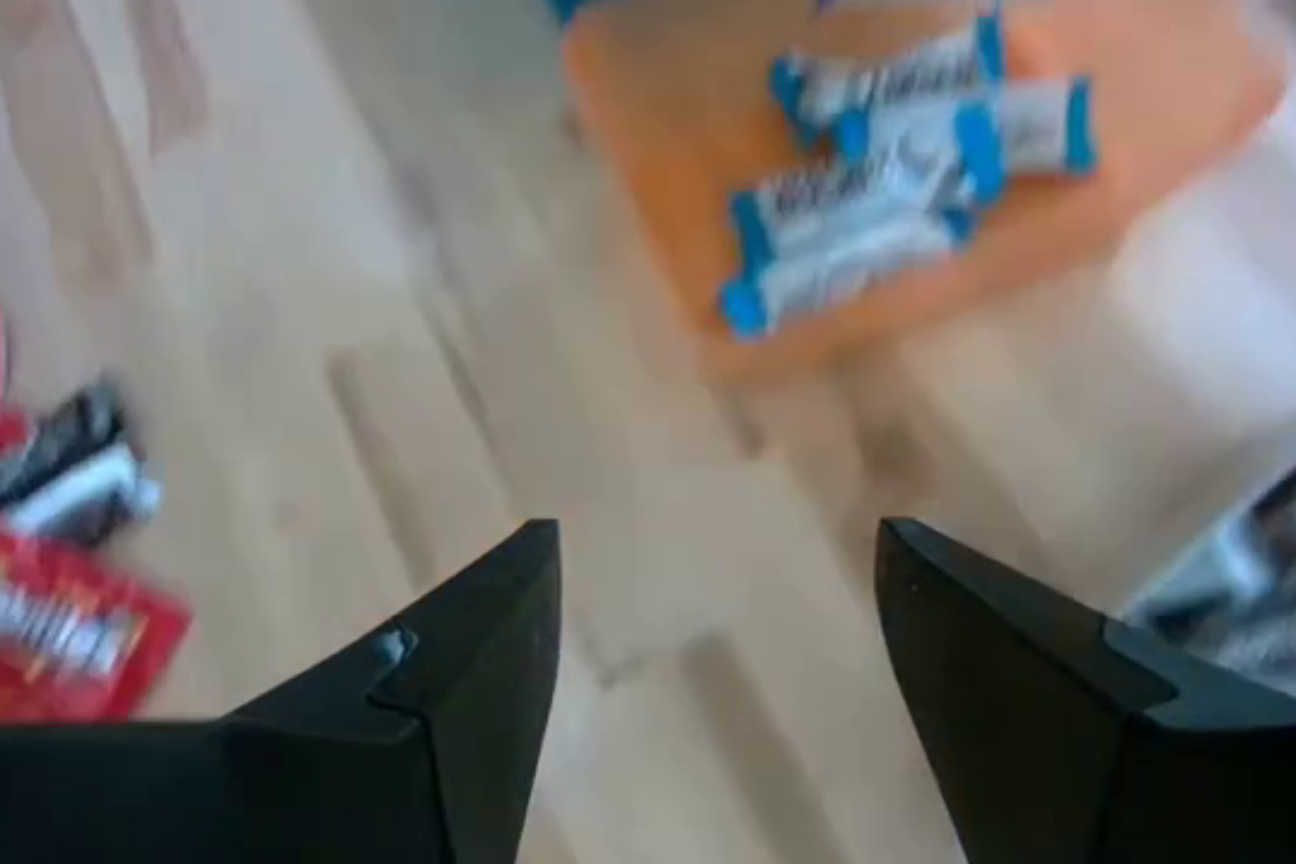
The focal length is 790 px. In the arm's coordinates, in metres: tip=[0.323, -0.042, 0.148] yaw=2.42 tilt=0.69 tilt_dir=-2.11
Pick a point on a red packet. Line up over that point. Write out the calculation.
Red packet: pixel (59, 635)
Spot straight below the gripper: (769, 630)
Error right in the image ~ -0.241 m
Error up in the image ~ -0.002 m
Image right, in the arm's axes = (cos(yaw), sin(yaw)) = (cos(2.42), sin(2.42)) = (-0.751, 0.661)
Image up, in the arm's axes = (-sin(yaw), cos(yaw)) = (-0.661, -0.751)
Move = error right * image right + error up * image up = -0.241 * (-0.751, 0.661) + (-0.002) * (-0.661, -0.751) = (0.182, -0.158) m
Goal = tip + move = (0.323, -0.042) + (0.182, -0.158) = (0.505, -0.200) m
Distance to move = sqrt(0.182**2 + (-0.158)**2) = 0.241 m
Already lined up (within 0.02 m)? 0.241 >= 0.02, so no
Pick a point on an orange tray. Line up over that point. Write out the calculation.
Orange tray: pixel (664, 56)
Spot straight below the gripper: (769, 630)
Error right in the image ~ -0.027 m
Error up in the image ~ 0.191 m
Image right, in the arm's axes = (cos(yaw), sin(yaw)) = (cos(2.42), sin(2.42)) = (-0.751, 0.661)
Image up, in the arm's axes = (-sin(yaw), cos(yaw)) = (-0.661, -0.751)
Move = error right * image right + error up * image up = -0.027 * (-0.751, 0.661) + 0.191 * (-0.661, -0.751) = (-0.106, -0.161) m
Goal = tip + move = (0.323, -0.042) + (-0.106, -0.161) = (0.217, -0.203) m
Distance to move = sqrt((-0.106)**2 + (-0.161)**2) = 0.193 m
Already lined up (within 0.02 m)? 0.193 >= 0.02, so no
